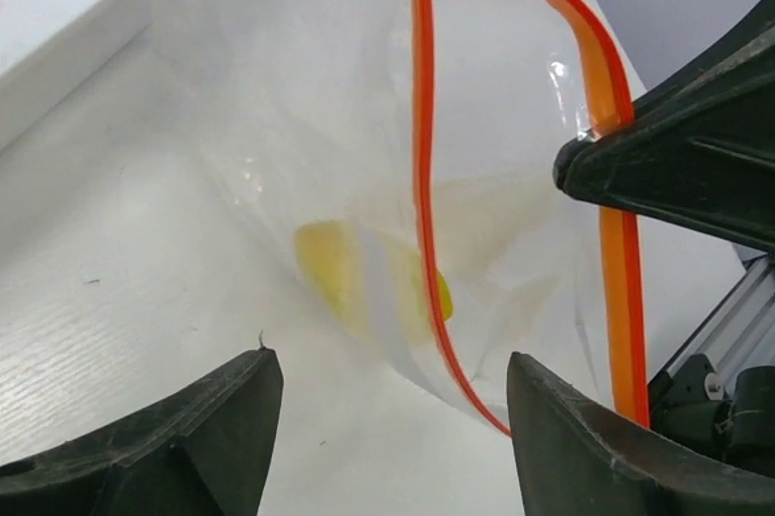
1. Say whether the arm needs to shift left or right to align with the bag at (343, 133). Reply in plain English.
The bag at (343, 133) lies to the gripper's left.
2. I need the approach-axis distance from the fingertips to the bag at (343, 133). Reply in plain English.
Moving straight along its axis, the tool tip reaches the level of the bag at (343, 133) after 0.289 m.
